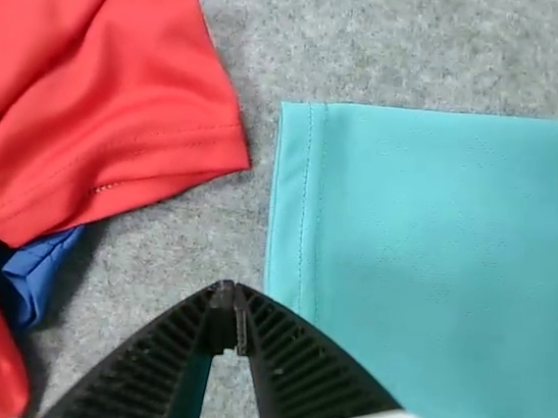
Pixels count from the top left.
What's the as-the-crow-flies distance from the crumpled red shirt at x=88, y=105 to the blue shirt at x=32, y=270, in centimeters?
~6.6 cm
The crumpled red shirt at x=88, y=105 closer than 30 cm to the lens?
yes
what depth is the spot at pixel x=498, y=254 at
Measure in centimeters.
~18.3 cm
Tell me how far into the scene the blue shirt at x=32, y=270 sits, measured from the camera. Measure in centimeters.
~17.0 cm
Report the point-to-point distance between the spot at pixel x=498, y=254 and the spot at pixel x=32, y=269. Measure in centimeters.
~17.6 cm
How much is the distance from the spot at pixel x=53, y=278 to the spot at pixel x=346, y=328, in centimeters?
~12.0 cm
